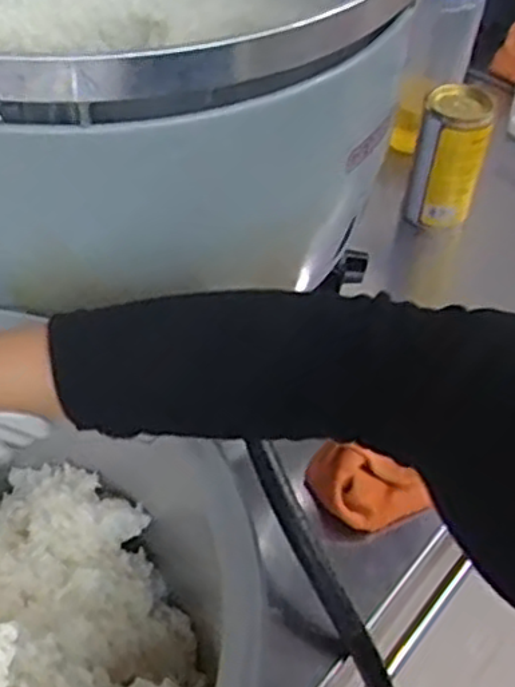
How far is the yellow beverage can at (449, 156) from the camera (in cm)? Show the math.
Edge pixels: (467, 83), (435, 229)
Real span ≈ 15.8 cm
Span in the image = √((467 - 435)² + (229 - 83)²) = 149 px
Focal length ≈ 830 px
Distance = focal length · real span / span in the image = 830 · 15.8 / 149 = 88.0 cm
